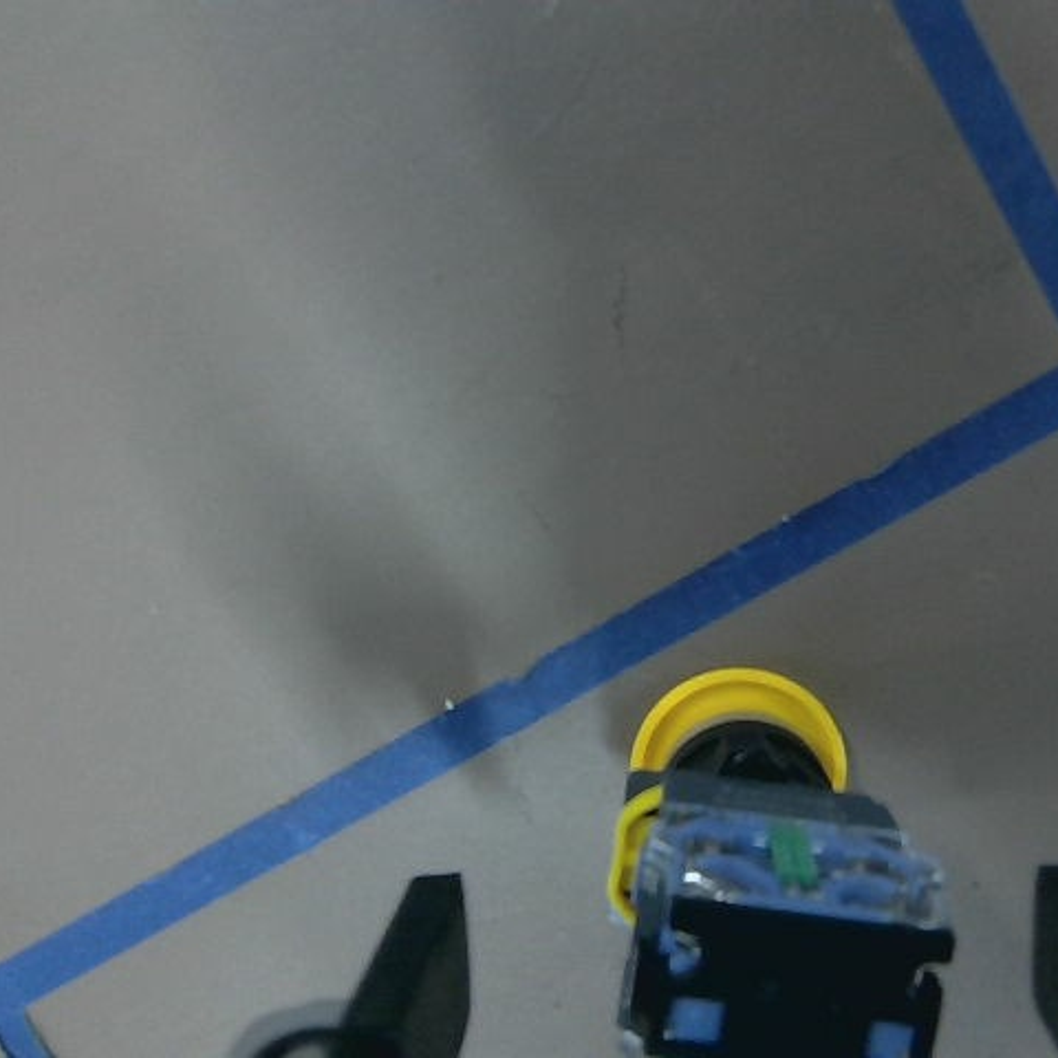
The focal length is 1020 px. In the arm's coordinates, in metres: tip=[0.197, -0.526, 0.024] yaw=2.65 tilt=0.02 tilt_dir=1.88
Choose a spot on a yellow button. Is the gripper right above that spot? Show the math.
Yellow button: at (735, 728)
Going straight down, the gripper lands at: (730, 819)
Offset right in the image ~ 0.000 m
Offset up in the image ~ 0.024 m
Image right, in the arm's axes = (cos(yaw), sin(yaw)) = (cos(2.65), sin(2.65)) = (-0.882, 0.472)
Image up, in the arm's axes = (-sin(yaw), cos(yaw)) = (-0.472, -0.882)
Move = offset right * image right + offset up * image up = 0.000 * (-0.882, 0.472) + 0.024 * (-0.472, -0.882) = (-0.011, -0.021) m
Goal = tip + move = (0.197, -0.526) + (-0.011, -0.021) = (0.186, -0.547) m
Distance to move = sqrt((-0.011)**2 + (-0.021)**2) = 0.024 m
Lined up (within 0.02 m)? 0.024 >= 0.02, so no
